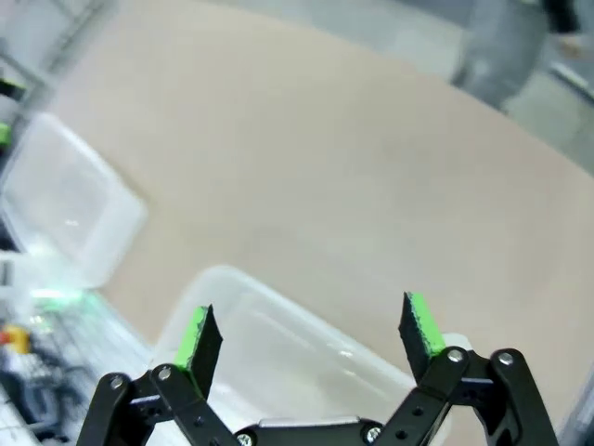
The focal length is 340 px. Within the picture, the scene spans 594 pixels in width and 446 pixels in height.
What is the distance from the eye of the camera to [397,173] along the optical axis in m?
0.471

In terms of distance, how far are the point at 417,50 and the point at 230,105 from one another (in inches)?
47.66

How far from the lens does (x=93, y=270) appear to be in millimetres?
508

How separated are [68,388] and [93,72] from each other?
2.458 ft

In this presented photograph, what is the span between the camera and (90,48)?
0.673 meters

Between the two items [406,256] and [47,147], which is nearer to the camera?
[406,256]

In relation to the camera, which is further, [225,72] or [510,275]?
[225,72]

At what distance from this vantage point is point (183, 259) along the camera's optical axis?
0.483 meters

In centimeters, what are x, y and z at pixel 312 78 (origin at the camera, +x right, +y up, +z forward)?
(1.8, 25.3, 52.7)

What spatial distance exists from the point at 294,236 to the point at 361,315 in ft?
0.466

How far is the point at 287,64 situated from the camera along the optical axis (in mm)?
540

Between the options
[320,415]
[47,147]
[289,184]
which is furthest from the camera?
[47,147]

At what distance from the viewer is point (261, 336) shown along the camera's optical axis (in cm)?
44.4

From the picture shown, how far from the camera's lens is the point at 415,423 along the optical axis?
7.0 cm

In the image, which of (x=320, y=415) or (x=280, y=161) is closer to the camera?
(x=320, y=415)

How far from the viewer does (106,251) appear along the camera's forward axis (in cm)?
51.1

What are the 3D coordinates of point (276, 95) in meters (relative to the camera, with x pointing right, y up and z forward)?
(-0.042, 0.222, 0.528)

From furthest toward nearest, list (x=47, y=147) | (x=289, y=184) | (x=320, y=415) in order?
1. (x=47, y=147)
2. (x=289, y=184)
3. (x=320, y=415)

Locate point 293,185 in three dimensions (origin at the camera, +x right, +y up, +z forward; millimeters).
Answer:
(-11, 64, 487)

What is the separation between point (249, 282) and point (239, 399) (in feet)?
0.553

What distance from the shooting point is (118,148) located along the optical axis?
55.9 centimetres

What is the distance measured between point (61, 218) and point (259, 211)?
42.1cm

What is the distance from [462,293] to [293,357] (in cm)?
24.4
